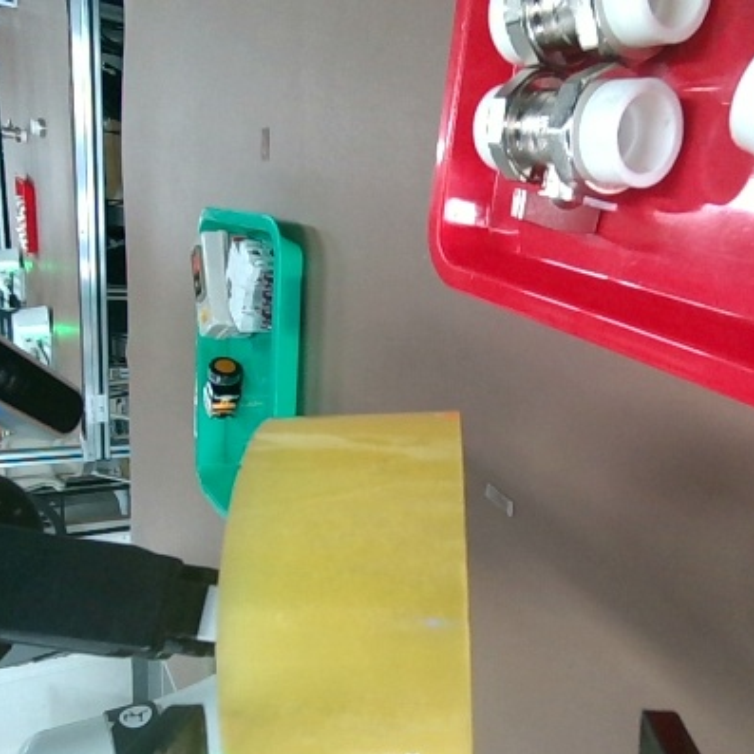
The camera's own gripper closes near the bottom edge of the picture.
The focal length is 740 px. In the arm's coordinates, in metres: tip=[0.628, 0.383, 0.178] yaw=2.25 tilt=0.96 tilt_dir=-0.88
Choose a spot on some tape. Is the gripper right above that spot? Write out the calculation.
Tape: at (352, 627)
Spot straight below the gripper: (431, 726)
Offset right in the image ≈ -0.004 m
Offset up in the image ≈ 0.025 m
Image right, in the arm's axes = (cos(yaw), sin(yaw)) = (cos(2.25), sin(2.25)) = (-0.628, 0.778)
Image up, in the arm's axes = (-sin(yaw), cos(yaw)) = (-0.778, -0.628)
Move = offset right × image right + offset up × image up = -0.004 × (-0.628, 0.778) + 0.025 × (-0.778, -0.628) = (-0.017, -0.019) m
New position = tip + move = (0.628, 0.383) + (-0.017, -0.019) = (0.611, 0.364) m
Distance to move = √((-0.017)² + (-0.019)²) = 0.025 m
Lined up (within 0.02 m)? 0.025 ≥ 0.02, so no
